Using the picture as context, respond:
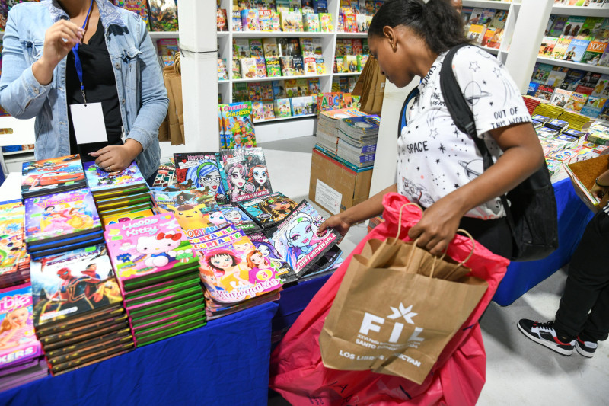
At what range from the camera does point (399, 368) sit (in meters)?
1.01

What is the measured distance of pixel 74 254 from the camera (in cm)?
106

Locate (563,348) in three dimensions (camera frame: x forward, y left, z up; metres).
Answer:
(2.16, -1.45, -0.81)

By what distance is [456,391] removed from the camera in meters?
1.14

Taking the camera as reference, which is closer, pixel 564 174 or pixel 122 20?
pixel 122 20

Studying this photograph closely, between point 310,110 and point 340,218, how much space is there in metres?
4.14

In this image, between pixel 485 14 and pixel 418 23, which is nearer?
pixel 418 23

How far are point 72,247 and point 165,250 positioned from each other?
0.28 meters

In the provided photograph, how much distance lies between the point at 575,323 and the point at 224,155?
2.11 m

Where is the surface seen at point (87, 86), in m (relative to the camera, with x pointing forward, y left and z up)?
(1.46, 0.82, 0.44)

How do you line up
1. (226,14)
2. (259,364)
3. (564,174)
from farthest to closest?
(226,14), (564,174), (259,364)

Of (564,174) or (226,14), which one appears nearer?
(564,174)

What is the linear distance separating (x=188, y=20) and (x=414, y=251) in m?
2.03

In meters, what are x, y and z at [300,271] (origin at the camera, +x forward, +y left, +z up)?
(1.45, 0.02, -0.26)

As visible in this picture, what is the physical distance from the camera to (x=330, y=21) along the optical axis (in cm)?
492

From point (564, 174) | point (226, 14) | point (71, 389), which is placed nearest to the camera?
point (71, 389)

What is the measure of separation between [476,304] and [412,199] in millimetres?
337

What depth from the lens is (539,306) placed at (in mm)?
2521

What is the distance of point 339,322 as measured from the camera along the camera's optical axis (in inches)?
36.7

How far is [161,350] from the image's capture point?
108 cm

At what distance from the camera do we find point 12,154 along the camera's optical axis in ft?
12.4

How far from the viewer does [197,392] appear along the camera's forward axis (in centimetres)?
124

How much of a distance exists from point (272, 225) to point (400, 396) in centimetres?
85
